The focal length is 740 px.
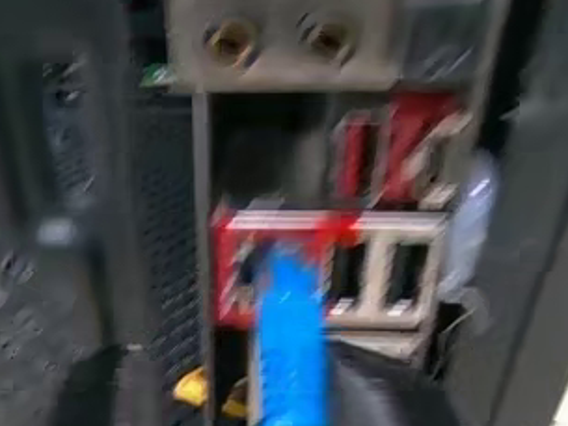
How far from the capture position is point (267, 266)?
0.369 ft

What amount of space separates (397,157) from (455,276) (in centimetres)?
2.3

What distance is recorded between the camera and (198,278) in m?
0.116

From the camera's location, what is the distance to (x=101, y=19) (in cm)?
9.2

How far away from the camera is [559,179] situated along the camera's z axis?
11.0 cm

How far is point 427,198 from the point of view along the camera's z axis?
111 mm

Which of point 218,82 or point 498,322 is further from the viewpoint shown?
point 498,322

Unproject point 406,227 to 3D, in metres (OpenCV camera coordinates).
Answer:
(0.018, 0.002, 0.113)

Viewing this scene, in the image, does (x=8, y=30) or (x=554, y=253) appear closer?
(x=8, y=30)

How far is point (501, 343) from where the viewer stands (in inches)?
4.94

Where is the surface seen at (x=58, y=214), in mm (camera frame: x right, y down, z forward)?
(-33, 0, 105)

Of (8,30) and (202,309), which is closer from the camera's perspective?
(8,30)

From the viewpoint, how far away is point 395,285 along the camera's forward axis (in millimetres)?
118

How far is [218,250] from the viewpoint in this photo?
11.3 cm

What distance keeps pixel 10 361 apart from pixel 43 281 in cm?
1.9

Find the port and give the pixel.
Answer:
(259, 261)

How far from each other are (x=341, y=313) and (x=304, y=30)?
4.6cm

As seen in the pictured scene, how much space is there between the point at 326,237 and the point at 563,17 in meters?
0.041
